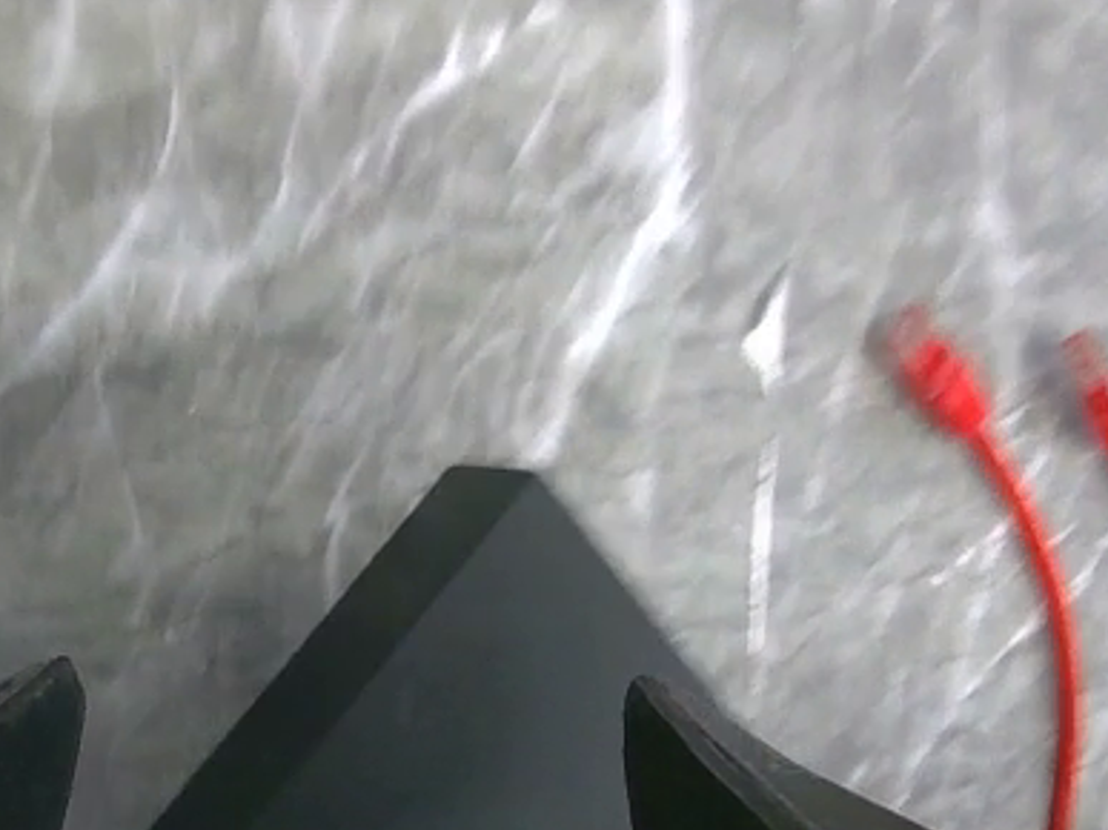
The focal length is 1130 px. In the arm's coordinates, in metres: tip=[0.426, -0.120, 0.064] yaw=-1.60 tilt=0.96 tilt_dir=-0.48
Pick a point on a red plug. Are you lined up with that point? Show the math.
Red plug: at (931, 370)
Where the gripper would land, going straight down: (217, 657)
Offset right in the picture ≈ 0.186 m
Offset up in the picture ≈ 0.061 m
Picture right, in the arm's axes = (cos(yaw), sin(yaw)) = (cos(-1.60), sin(-1.60)) = (-0.029, -1.000)
Picture up, in the arm's axes = (-sin(yaw), cos(yaw)) = (1.000, -0.029)
Move = offset right × picture right + offset up × picture up = 0.186 × (-0.029, -1.000) + 0.061 × (1.000, -0.029) = (0.056, -0.188) m
Goal = tip + move = (0.426, -0.120) + (0.056, -0.188) = (0.482, -0.308) m
Distance to move = √(0.056² + (-0.188)²) = 0.196 m
Lined up (within 0.02 m)? 0.196 ≥ 0.02, so no
